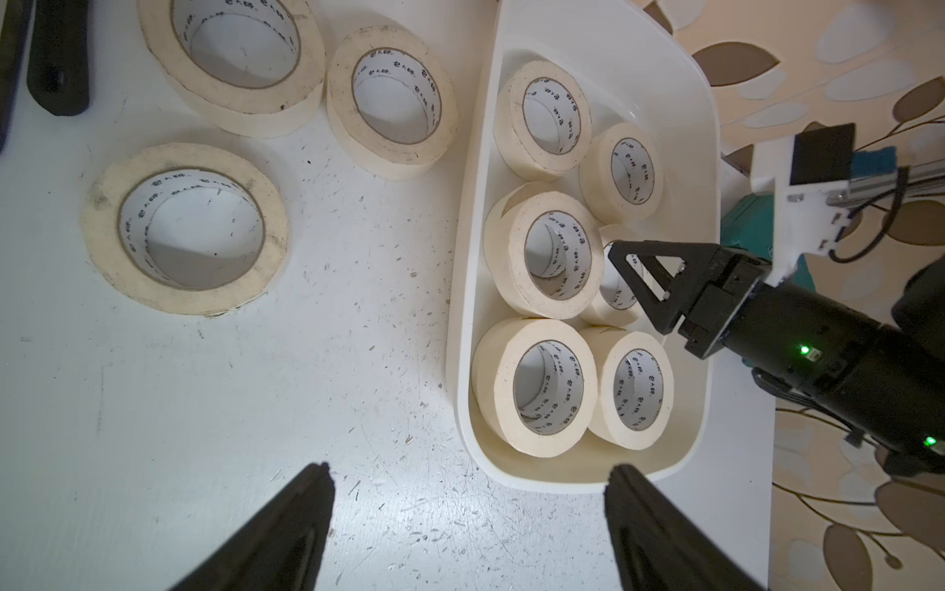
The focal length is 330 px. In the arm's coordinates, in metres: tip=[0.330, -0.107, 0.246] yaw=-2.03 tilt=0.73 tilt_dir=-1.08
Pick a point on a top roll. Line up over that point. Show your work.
Top roll: pixel (543, 109)
Going straight down, the gripper lands at: (354, 379)
Offset right in the picture ≈ 0.206 m
Offset up in the picture ≈ 0.292 m
Picture right, in the arm's axes = (cos(yaw), sin(yaw)) = (cos(-2.03), sin(-2.03)) = (-0.443, -0.896)
Picture up, in the arm's axes = (-sin(yaw), cos(yaw)) = (0.896, -0.443)
Move = offset right * picture right + offset up * picture up = 0.206 * (-0.443, -0.896) + 0.292 * (0.896, -0.443) = (0.170, -0.314) m
Goal = tip + move = (0.330, -0.107) + (0.170, -0.314) = (0.500, -0.421) m
Distance to move = sqrt(0.170^2 + (-0.314)^2) = 0.357 m
Lined up before moving (within 0.02 m)? 0.357 >= 0.02, so no
